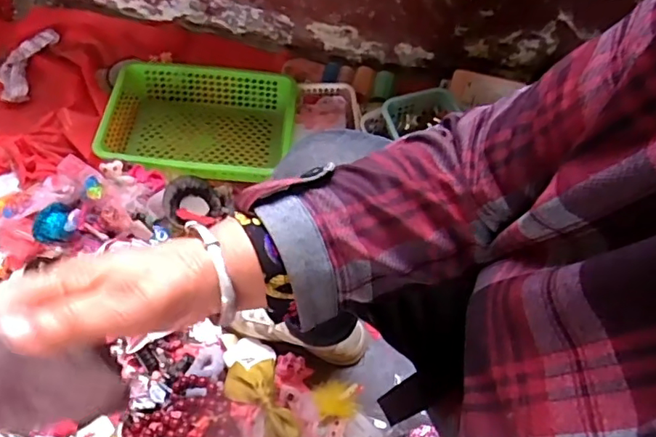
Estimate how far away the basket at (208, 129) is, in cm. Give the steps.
Edge pixels: (103, 111), (293, 132)
Physical span ≈ 34.1 cm
Span in the image = √((293 - 103)² + (132 - 111)²) = 191 px
Focal length ≈ 540 px
Depth = focal length · physical span / span in the image = 540 · 34.1 / 191 = 96.4 cm
